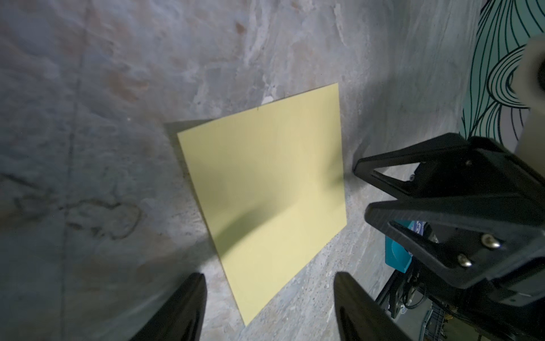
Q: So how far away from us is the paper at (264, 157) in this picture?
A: 11 centimeters from the camera.
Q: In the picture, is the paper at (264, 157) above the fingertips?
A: Yes.
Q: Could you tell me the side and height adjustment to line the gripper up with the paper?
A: 0 centimeters to the left and 5 centimeters up, roughly.
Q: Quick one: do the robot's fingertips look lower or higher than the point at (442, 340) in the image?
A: The robot's fingertips are higher in the image.
